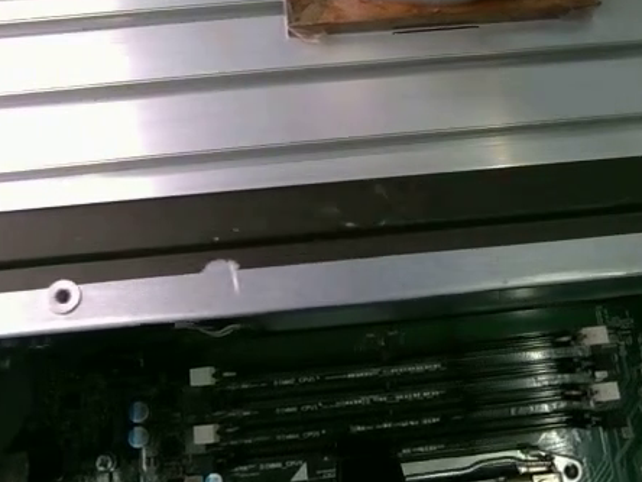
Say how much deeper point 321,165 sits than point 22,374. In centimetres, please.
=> 9.6cm.
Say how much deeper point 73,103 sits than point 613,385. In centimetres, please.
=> 7.2cm.
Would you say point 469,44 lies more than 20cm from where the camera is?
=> Yes.
